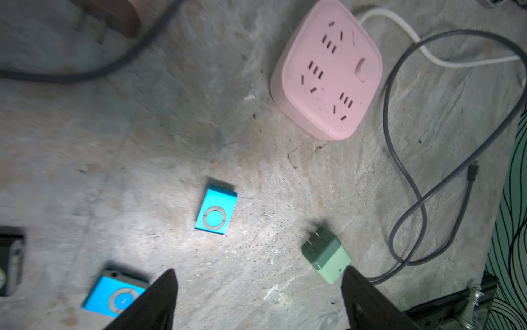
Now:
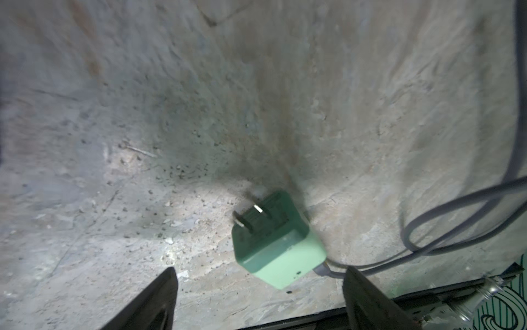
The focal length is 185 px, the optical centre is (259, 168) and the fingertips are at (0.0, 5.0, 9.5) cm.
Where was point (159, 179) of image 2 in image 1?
[272, 227]
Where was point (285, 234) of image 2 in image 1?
[332, 243]
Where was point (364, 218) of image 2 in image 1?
[365, 240]
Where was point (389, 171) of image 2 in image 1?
[369, 211]
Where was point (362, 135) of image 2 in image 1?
[351, 196]
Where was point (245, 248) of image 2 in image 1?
[314, 256]
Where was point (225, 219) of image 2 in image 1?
[297, 247]
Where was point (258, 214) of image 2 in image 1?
[316, 238]
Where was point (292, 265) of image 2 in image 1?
[336, 264]
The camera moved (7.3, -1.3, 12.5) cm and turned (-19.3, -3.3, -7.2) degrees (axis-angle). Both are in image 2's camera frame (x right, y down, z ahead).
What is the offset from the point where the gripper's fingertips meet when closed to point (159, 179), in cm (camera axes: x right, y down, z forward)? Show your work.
Same point in image 1: (272, 227)
Lens distortion: small
Corrected for the turn = (272, 227) rotated by (19.3, 3.3, 7.2) degrees = (279, 165)
Shift in x = 279 - 159 = 120 px
Pixels from centre = 279 - 259 = 20 px
Depth = (focal length * move right - pixels from centre * move ahead) / shift = (185 * 7.3 - 20 * 12.5) / 120 = (1350.5 - 250) / 120 = 1100.5 / 120 = 9.2 cm
Right of the camera = (x - centre x) * depth / focal length = (159 - 259) * 9.2 / 185 = -5.0 cm
Down from the camera = (y - centre y) * depth / focal length = (179 - 168) * 9.2 / 185 = 0.5 cm
From the fingertips = (right, down, depth) - fingertips = (-5.0, 0.5, 9.2) - (0.0, 5.0, 9.5) = (-5.0, -4.5, -0.3) cm
Between the fingers? no
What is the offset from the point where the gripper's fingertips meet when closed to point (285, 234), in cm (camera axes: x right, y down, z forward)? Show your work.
Same point in image 1: (332, 243)
Lens distortion: small
Corrected for the turn = (332, 243) rotated by (19.3, 3.3, 7.2) degrees = (332, 186)
Shift in y = 186 - 234 = -48 px
Pixels from centre = 186 - 168 = 18 px
Depth = (focal length * move down - pixels from centre * move ahead) / shift = (185 * (-1.3) - 18 * 12.5) / (-48) = (-240.5 - 225) / (-48) = -465.5 / (-48) = 9.7 cm
Right of the camera ~ 1.3 cm
Down from the camera ~ 3.3 cm
From the fingertips = (right, down, depth) - fingertips = (1.3, 3.3, 9.7) - (0.0, 5.0, 9.5) = (1.3, -1.7, 0.2) cm
Between the fingers? maybe
